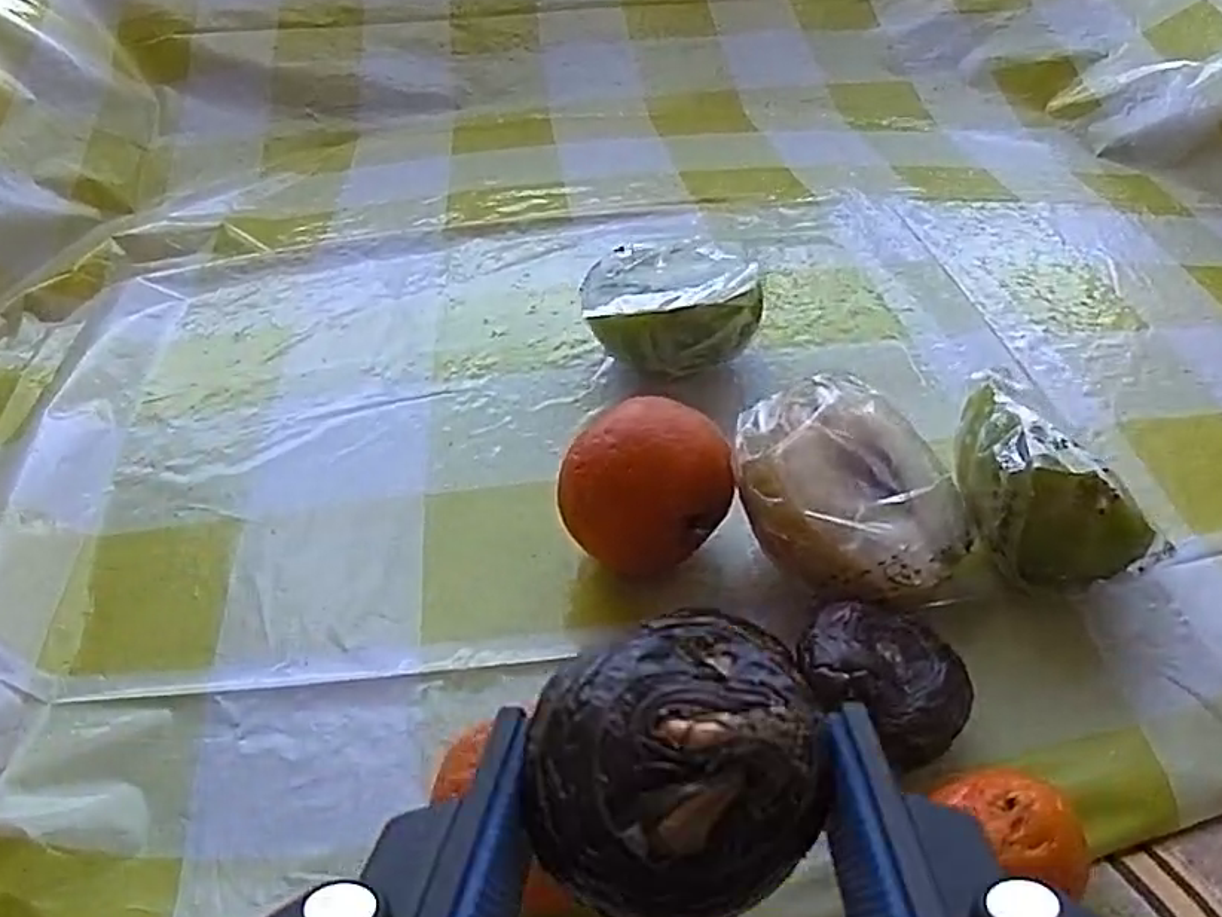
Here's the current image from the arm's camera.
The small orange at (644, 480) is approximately 4 cm in width.
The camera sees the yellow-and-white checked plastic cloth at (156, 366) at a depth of 31 cm.
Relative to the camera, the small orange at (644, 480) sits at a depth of 21 cm.
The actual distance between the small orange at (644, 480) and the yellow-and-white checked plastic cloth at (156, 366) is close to 22 cm.
